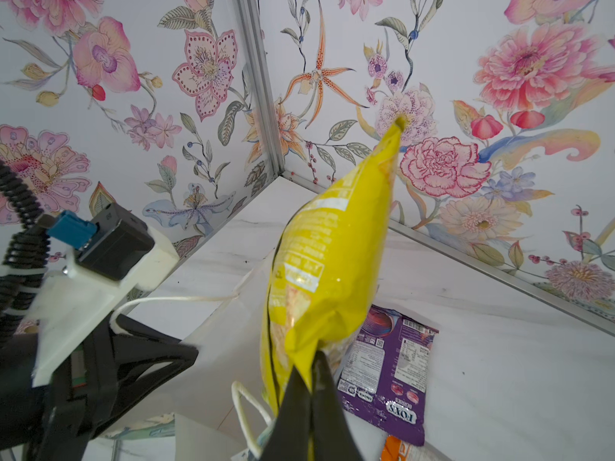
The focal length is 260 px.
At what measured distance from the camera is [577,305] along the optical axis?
19.46 inches

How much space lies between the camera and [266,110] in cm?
66.6

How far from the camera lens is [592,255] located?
1.456ft

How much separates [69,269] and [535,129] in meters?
0.555

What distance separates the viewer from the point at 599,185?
380mm

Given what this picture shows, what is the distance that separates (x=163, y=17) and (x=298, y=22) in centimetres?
23.9

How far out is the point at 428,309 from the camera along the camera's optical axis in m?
0.498

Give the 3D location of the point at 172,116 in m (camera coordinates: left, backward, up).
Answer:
(0.271, -0.507, 0.214)

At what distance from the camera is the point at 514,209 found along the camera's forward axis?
47.2 cm

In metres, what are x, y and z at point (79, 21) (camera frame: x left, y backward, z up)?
(0.321, -0.350, 0.276)

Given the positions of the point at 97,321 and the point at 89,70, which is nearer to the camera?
the point at 97,321

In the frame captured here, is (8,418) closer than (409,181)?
Yes

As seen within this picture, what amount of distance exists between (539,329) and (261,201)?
0.639 metres

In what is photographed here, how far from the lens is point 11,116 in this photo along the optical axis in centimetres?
34.1

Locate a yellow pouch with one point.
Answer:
(324, 271)

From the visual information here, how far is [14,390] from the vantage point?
143 millimetres

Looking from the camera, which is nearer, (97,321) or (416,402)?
(97,321)

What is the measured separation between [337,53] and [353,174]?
496mm
